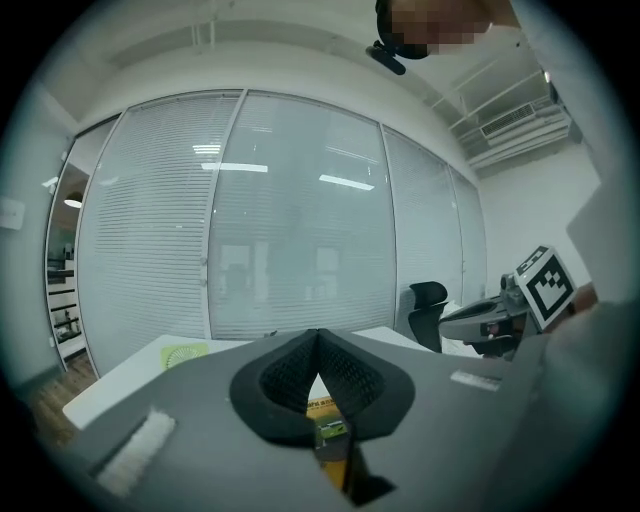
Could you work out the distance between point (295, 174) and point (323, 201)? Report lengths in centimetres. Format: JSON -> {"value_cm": 20.7}
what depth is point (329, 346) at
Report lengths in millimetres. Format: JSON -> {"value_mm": 89}
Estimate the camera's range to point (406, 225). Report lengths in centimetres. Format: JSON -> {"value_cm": 97.3}
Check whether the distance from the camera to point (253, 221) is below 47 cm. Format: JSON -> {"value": false}
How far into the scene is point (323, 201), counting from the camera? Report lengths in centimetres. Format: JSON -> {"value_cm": 77.4}
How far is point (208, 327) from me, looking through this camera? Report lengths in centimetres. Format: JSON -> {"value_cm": 55.4}
